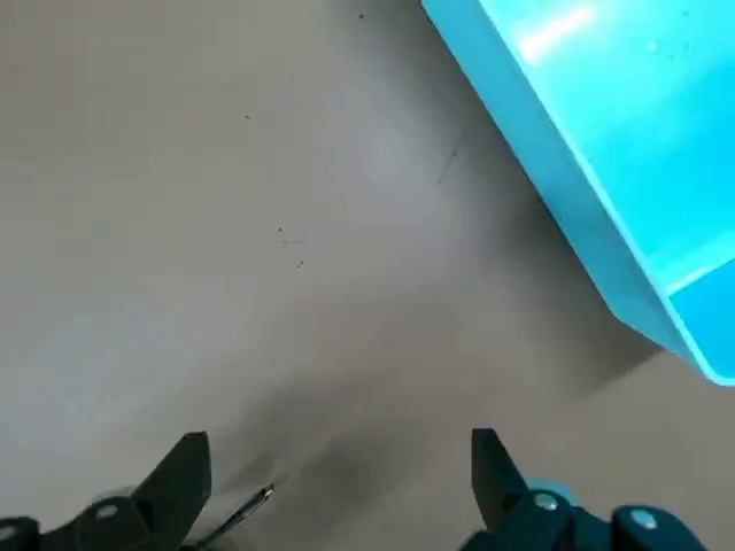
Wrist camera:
(1) Range to the spot at pixel (x=44, y=479)?
A) 33.8 cm B) 19.9 cm
Solution: A
(2) Range to the spot at pixel (x=388, y=266)?
A) 31.1 cm B) 20.8 cm
Solution: A
(3) Range to the spot at pixel (x=142, y=512)?
A) 10.4 cm B) 3.5 cm C) 2.1 cm D) 6.1 cm
Solution: A
(4) Range to the spot at pixel (x=110, y=393)?
A) 33.0 cm B) 19.3 cm
Solution: A
